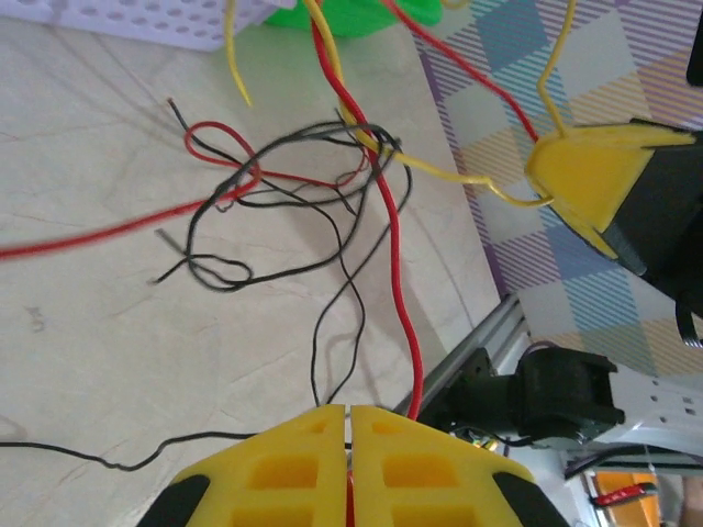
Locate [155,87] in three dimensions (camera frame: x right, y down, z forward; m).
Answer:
(-0.124, -0.116, 0.280)

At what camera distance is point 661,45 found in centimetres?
56.1

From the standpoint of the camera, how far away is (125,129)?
257mm

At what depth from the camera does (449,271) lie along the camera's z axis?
0.553m

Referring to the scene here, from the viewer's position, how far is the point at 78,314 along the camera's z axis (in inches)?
8.40

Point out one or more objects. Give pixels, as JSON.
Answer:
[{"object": "red strand", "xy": [398, 275]}, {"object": "red cable", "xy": [398, 296]}]

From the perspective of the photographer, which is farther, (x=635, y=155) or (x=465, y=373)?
(x=465, y=373)

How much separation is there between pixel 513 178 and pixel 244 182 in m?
0.522

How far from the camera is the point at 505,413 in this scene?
0.416 metres

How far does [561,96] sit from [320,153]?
442 mm

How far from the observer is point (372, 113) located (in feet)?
1.651

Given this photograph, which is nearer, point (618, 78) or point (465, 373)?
point (465, 373)

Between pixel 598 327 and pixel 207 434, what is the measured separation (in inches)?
25.42

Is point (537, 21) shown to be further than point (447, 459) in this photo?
Yes

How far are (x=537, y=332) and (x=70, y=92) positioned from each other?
722 mm

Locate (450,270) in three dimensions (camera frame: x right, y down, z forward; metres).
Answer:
(0.136, 0.007, 0.557)

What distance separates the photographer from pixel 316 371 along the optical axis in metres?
0.330

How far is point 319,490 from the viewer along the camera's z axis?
0.198ft
